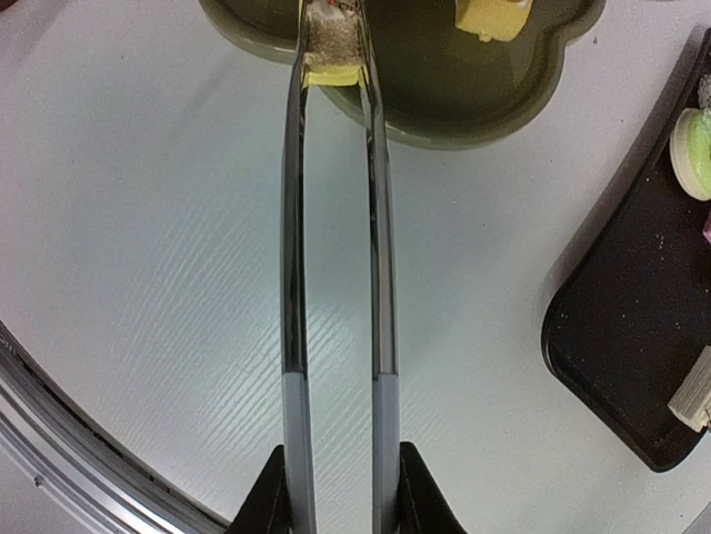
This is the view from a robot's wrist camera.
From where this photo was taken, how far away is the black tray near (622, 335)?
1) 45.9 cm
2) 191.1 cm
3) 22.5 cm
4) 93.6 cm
3) 22.5 cm
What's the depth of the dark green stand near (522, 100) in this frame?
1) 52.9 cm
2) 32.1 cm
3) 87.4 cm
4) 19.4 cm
4) 19.4 cm
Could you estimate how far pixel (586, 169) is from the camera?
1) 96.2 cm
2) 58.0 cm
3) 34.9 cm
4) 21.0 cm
4) 21.0 cm
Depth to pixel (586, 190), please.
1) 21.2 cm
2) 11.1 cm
1) 21.2 cm
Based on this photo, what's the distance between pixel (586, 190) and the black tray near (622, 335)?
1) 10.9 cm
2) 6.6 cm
1) 10.9 cm
